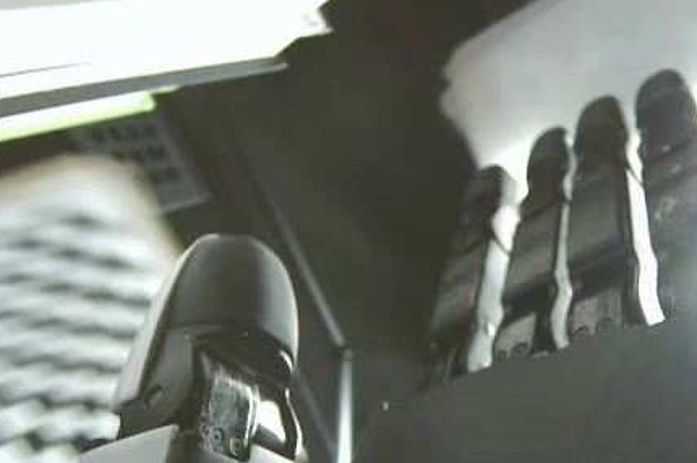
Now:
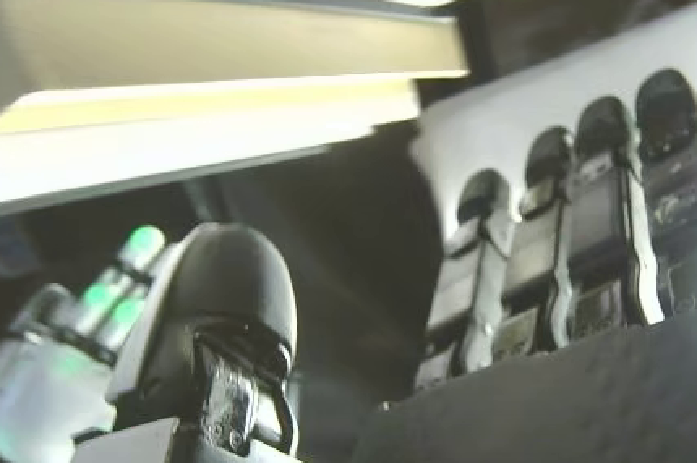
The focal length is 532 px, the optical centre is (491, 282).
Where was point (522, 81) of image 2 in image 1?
[550, 3]
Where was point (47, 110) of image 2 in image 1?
out of view
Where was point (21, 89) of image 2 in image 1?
out of view
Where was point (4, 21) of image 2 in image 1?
out of view
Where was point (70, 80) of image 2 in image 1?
out of view
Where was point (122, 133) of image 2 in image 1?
out of view
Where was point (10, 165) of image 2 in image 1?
out of view
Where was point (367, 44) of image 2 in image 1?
out of view
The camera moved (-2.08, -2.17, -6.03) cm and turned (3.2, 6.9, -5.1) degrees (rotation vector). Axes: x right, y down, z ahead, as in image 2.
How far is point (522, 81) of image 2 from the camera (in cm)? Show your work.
In image 1: (550, 3)
Lens distortion: small
Without the rotation = (550, 3) rotated by (-3.2, -6.9, 5.1) degrees = (507, 45)
Parallax in y = 45 − 81 = -36 px
Pixels from centre = 45 − 282 = -237 px
Depth = (focal length × move down − pixels from centre × move ahead) ÷ parallax = (532 × (-2.17) − (-237) × (-6.03)) ÷ (-36) = (-1154.44 − 1429.11) ÷ (-36) = -2583.55 ÷ (-36) = 71.8 cm
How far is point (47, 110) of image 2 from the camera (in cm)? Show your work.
In image 1: out of view, so can't triangulate
Estimated depth ≈ 12.6 cm
